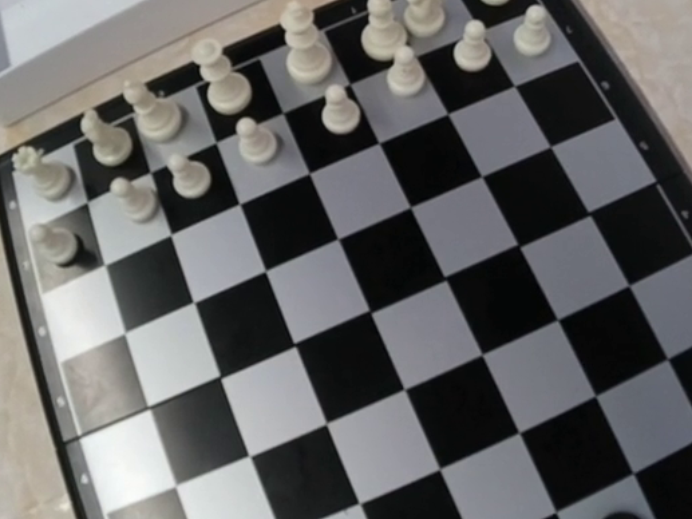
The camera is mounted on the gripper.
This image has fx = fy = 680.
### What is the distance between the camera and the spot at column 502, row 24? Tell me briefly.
Looks like 28.9 cm.

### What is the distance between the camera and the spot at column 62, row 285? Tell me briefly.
Looks like 28.0 cm.

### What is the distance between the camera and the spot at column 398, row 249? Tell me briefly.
Looks like 26.6 cm.

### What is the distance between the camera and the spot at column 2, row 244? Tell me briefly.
Looks like 30.8 cm.

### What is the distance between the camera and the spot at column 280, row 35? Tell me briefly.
Looks like 30.3 cm.

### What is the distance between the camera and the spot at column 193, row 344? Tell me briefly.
Looks like 26.5 cm.

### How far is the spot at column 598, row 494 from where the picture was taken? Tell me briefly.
The spot at column 598, row 494 sits about 23.0 cm away.

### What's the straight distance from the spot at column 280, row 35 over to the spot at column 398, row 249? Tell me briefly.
approx 11.7 cm

